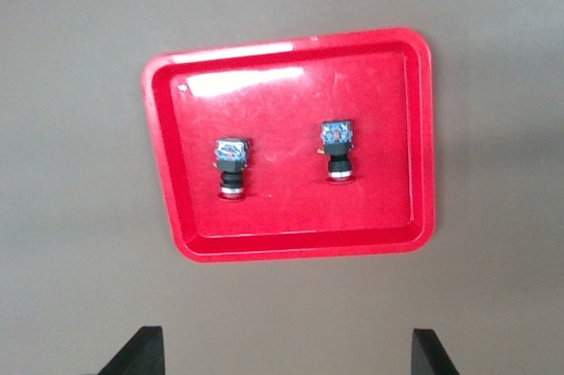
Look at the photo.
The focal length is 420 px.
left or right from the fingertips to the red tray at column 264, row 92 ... left
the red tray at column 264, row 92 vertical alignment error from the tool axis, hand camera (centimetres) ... up by 15.5
